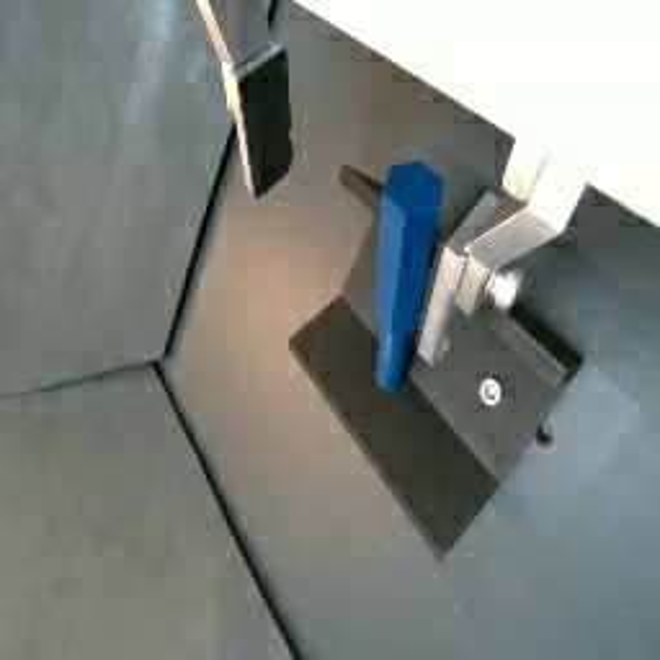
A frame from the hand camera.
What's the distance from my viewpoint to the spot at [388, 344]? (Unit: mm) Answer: 195 mm.
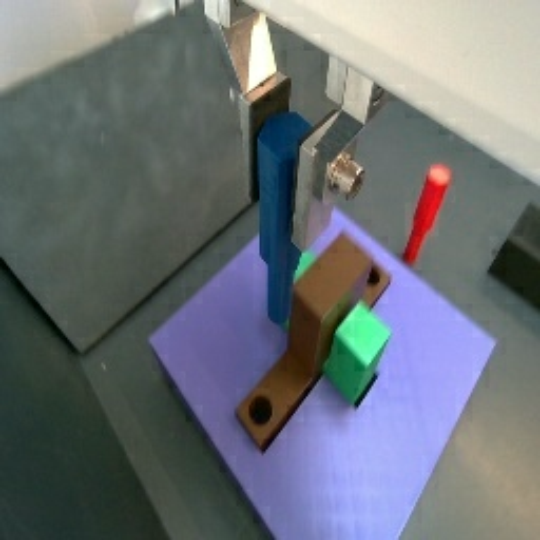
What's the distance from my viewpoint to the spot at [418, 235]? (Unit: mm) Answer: 388 mm.
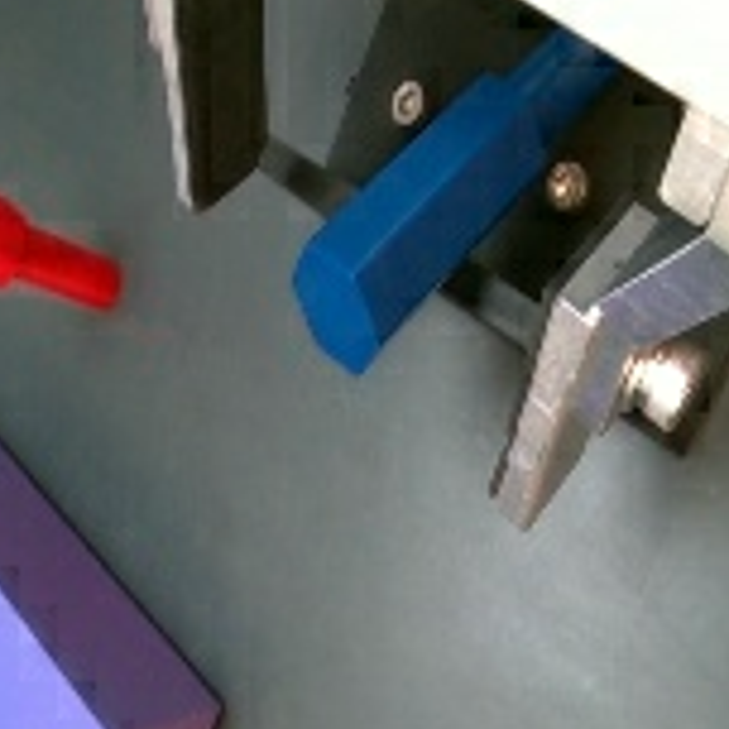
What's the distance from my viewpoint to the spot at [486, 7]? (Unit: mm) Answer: 219 mm.
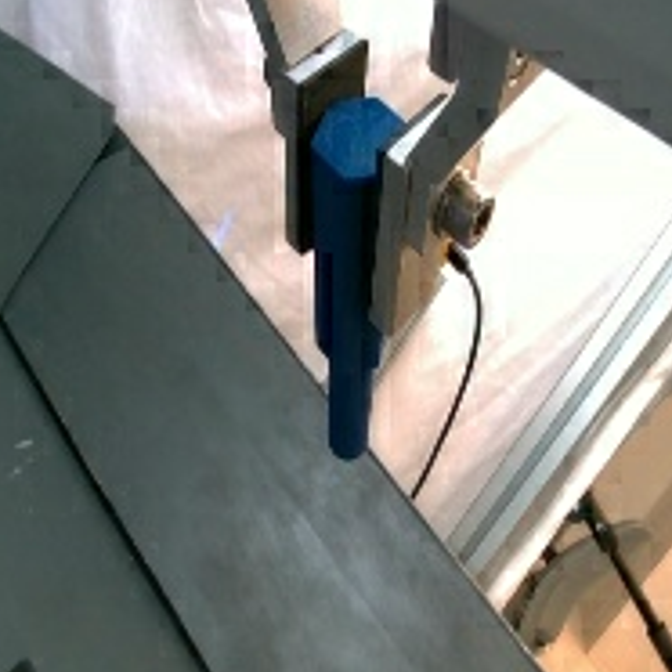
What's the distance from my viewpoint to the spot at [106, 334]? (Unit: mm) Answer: 531 mm.
